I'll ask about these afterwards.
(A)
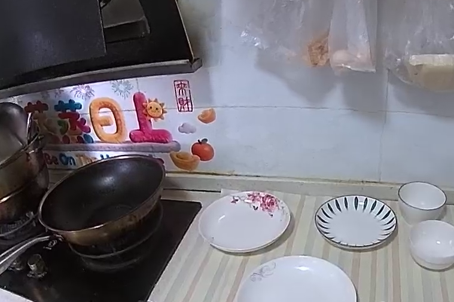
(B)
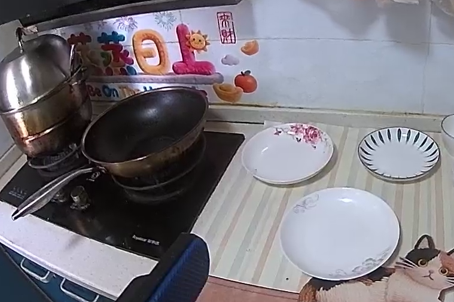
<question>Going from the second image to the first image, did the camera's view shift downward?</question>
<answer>No.</answer>
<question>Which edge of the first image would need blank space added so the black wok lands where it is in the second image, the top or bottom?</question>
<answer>Bottom.</answer>
